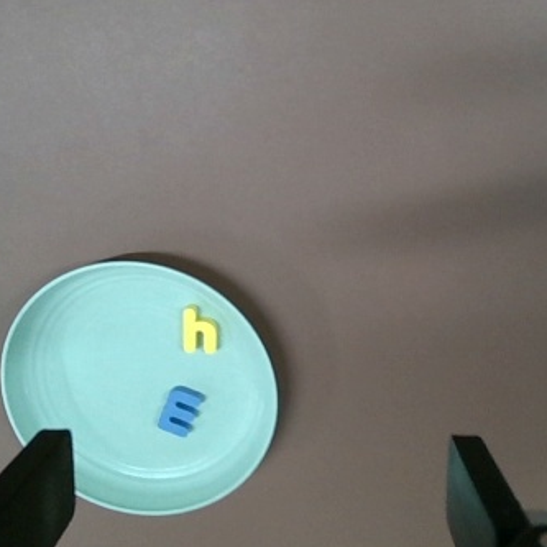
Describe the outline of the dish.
The dish is round.

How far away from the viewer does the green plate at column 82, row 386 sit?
about 47.6 centimetres

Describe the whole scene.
A pale turquoise plate sits on a plain brownish-grey surface, with a yellow letter and a blue letter lying on it. Two dark gripper fingers show at the bottom corners, spread apart, and the rest of the surface is bare apart from some soft shadows.

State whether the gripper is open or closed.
It is open.

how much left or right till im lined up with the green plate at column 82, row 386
left by 15.5 centimetres

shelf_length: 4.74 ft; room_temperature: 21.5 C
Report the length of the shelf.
4.74 ft

